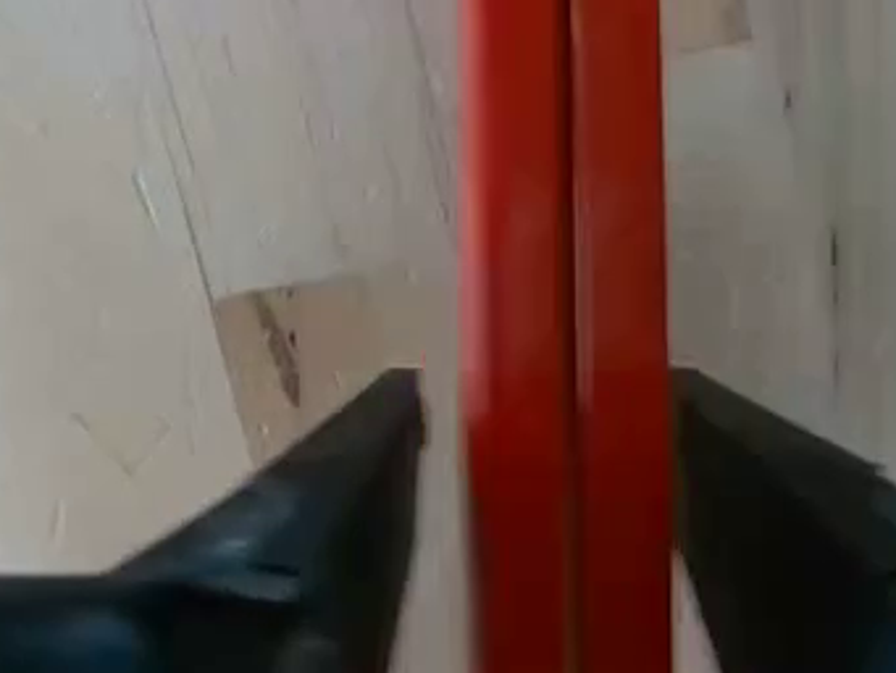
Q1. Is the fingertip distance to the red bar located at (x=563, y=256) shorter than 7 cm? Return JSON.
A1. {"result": true}

